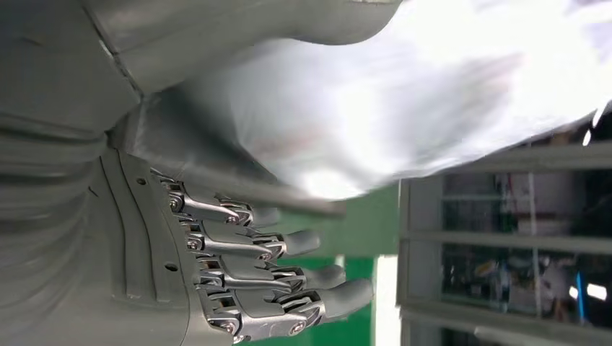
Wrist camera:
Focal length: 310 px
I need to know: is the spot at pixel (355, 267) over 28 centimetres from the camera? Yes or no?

Yes.

